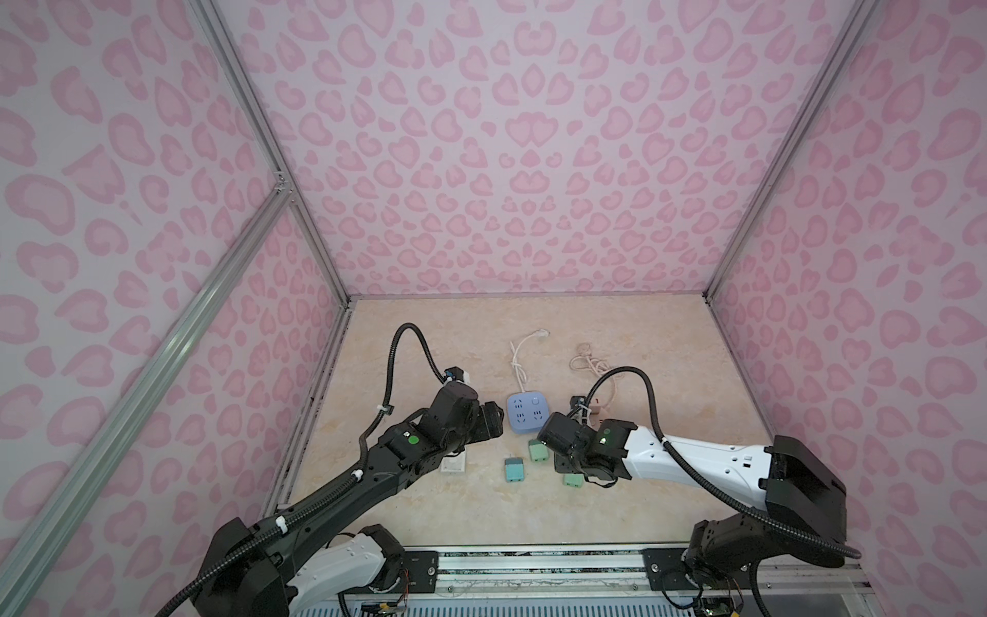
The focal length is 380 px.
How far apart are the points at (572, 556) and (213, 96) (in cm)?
114.0
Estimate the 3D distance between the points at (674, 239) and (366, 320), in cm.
95.4
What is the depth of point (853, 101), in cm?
75.4
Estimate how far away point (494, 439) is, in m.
0.71
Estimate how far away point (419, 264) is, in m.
1.17
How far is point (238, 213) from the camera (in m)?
0.81
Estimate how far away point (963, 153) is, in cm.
58.1
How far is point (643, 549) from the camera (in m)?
0.78
